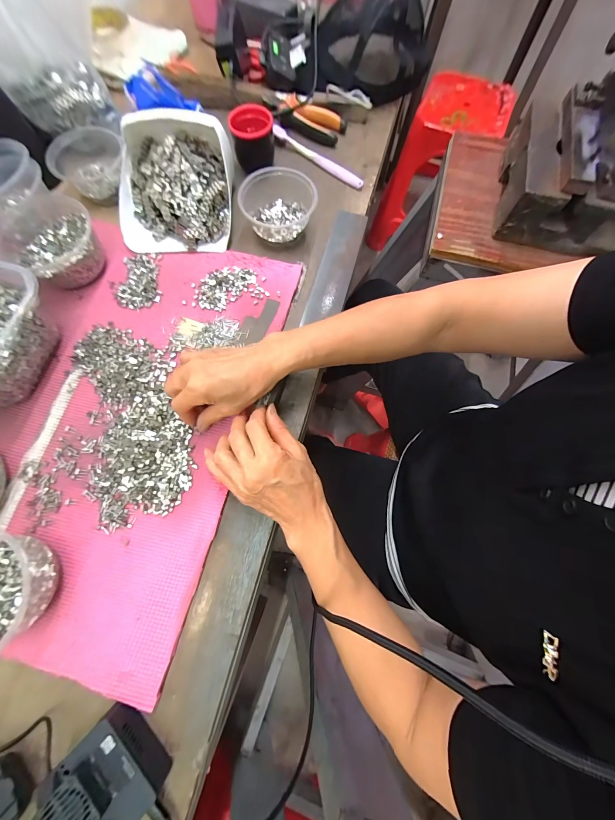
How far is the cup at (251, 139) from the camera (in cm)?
44.9
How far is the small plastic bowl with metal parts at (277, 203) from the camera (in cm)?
41.5
